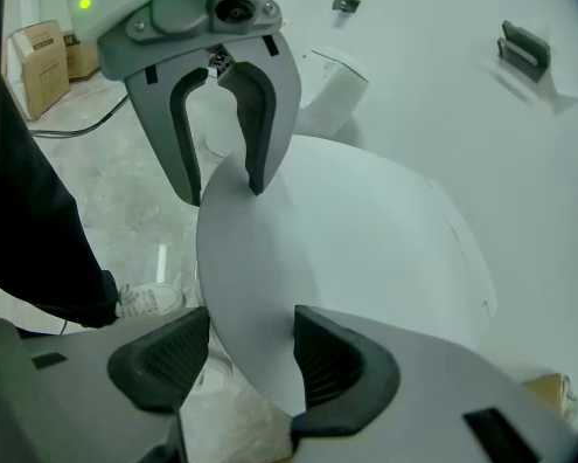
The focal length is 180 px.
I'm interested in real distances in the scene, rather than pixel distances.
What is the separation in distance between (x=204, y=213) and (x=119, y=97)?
149.8cm

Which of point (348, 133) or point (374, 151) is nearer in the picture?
point (374, 151)

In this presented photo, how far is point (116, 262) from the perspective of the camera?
0.378m

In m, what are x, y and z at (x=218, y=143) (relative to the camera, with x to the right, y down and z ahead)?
(-0.326, -0.428, 0.746)

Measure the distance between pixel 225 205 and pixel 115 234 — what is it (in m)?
0.582

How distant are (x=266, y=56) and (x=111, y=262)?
633mm

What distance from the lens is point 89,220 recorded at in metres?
0.368

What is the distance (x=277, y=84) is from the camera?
0.092 m

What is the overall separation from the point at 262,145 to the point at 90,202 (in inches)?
29.08

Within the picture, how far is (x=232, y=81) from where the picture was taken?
100mm

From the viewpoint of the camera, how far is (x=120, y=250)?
398 millimetres

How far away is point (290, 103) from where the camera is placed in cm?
10.3

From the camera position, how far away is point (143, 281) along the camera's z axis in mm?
403

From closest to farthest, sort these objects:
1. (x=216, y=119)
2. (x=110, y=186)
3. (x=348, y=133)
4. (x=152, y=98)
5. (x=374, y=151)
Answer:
(x=152, y=98) < (x=110, y=186) < (x=216, y=119) < (x=374, y=151) < (x=348, y=133)

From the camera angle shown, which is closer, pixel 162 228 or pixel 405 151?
pixel 162 228

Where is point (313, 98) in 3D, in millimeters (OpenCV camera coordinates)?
(114, -507, 591)

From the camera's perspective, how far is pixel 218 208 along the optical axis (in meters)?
0.123

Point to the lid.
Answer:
[373,240]
